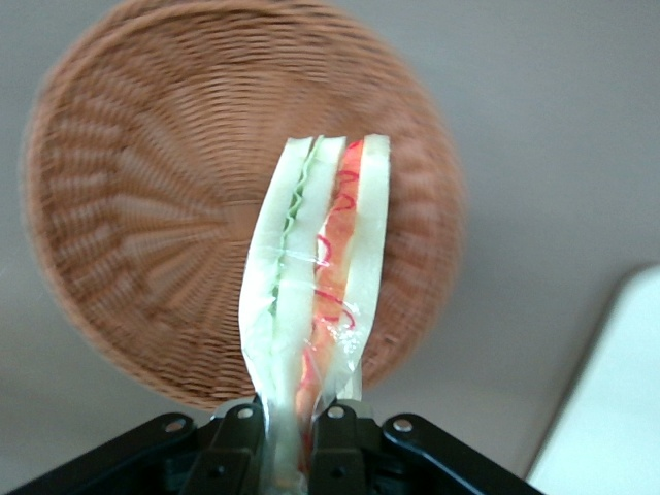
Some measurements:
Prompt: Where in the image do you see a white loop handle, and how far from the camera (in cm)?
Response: I don't see the white loop handle anywhere in the frame.

Prompt: Depth to the sandwich, please. In cm, please.
Response: From where the picture was taken, the sandwich is about 13.9 cm away.

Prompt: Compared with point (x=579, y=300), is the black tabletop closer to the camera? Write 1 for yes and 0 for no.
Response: The camera can't see the black tabletop from here.

